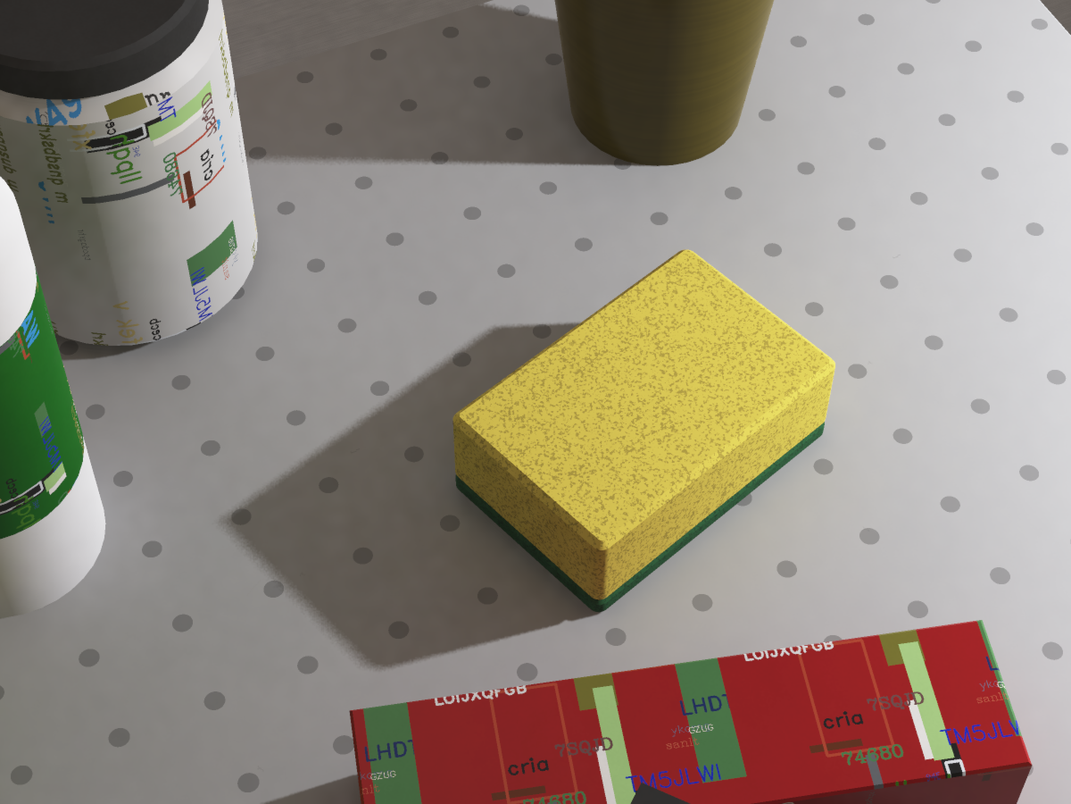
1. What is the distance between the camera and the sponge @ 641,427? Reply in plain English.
Close to 24.7 inches.
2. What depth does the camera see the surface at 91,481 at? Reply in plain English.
Looks like 24.8 inches.
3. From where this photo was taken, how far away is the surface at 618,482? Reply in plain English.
Approximately 24.3 inches.
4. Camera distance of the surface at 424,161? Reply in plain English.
Roughly 29.3 inches.
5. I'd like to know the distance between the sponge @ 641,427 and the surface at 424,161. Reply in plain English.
About 6.5 inches.
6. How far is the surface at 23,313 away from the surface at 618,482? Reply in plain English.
It's about 7.0 inches.
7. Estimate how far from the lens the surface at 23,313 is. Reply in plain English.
21.7 inches, roughly.
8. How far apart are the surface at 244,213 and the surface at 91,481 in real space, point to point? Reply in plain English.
It's about 4.3 inches.
